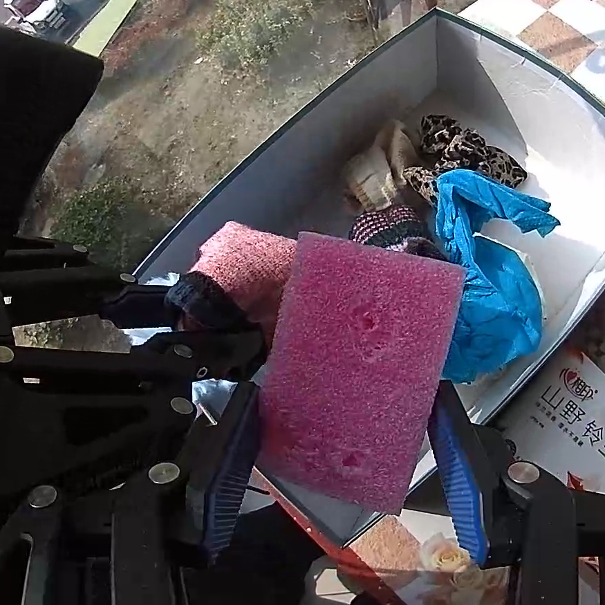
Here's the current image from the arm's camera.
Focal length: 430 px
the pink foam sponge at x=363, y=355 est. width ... 4.5 centimetres
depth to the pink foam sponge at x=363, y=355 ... 10.6 centimetres
